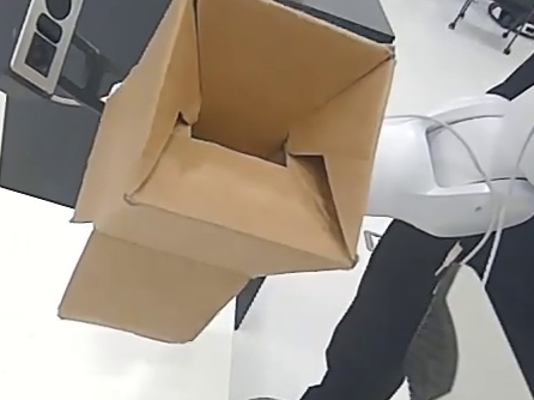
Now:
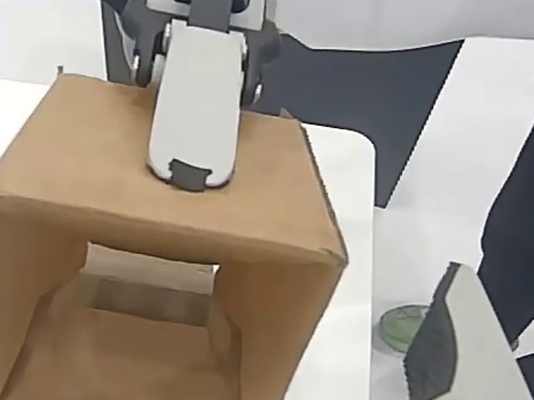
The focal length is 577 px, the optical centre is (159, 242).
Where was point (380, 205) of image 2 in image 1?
[236, 327]
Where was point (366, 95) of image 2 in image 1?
hidden
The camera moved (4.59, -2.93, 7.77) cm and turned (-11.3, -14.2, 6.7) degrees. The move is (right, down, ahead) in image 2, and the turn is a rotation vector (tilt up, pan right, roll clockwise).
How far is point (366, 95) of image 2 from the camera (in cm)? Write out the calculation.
In image 1: hidden, so can't triangulate
Estimated depth ≈ 119.3 cm
